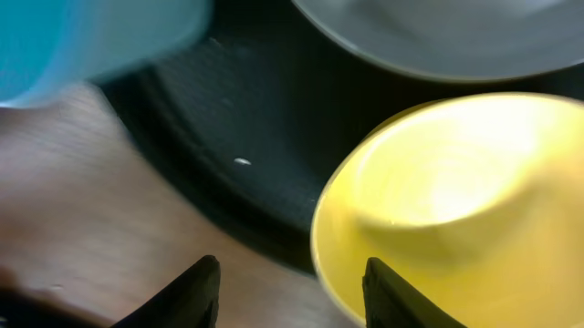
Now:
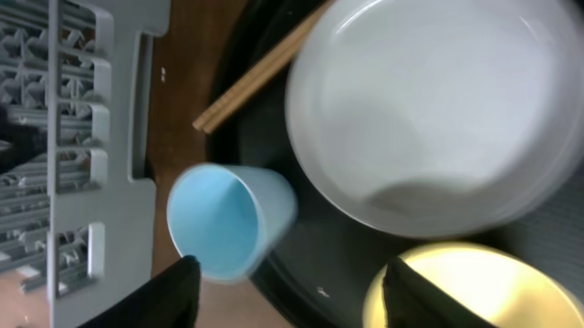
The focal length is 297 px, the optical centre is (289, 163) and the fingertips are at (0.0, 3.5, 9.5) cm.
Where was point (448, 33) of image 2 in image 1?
out of view
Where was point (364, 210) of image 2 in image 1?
[342, 19]
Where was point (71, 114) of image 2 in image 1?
out of view
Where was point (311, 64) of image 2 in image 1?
out of view
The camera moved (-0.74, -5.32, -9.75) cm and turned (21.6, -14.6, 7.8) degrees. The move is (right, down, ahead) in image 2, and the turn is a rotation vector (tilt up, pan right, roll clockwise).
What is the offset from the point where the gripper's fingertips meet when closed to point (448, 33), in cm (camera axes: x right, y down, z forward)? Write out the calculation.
In image 1: out of view, so can't triangulate
Depth by eye ≈ 20.4 cm
Right of the camera ≈ 11.1 cm
Down from the camera ≈ -9.1 cm
Offset = (right, down, depth) - fingertips = (11.1, -9.1, 20.4) - (0.0, 3.5, 9.5) = (11.1, -12.6, 10.9) cm
Between the fingers? no
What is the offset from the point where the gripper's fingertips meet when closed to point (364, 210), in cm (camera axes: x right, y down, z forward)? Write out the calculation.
In image 1: (342, 19)
Lens distortion: small
Without the rotation = (342, 19) rotated by (-21.6, 14.6, -7.8) degrees = (403, 125)
Parallax in y = 125 - 210 = -85 px
Pixels from centre = 125 - 163 = -38 px
Depth = (focal length · move down - pixels from centre · move ahead) / parallax = (297 · (-5.32) - (-38) · (-9.75)) / (-85) = (-1580.04 - 370.5) / (-85) = -1950.54 / (-85) = 22.9 cm
Right of the camera = (x - centre x) · depth / focal length = (364 - 289) · 22.9 / 297 = 5.8 cm
Down from the camera = (y - centre y) · depth / focal length = (210 - 163) · 22.9 / 297 = 3.6 cm
Offset = (right, down, depth) - fingertips = (5.8, 3.6, 22.9) - (0.0, 3.5, 9.5) = (5.8, 0.1, 13.4) cm
Between the fingers? no
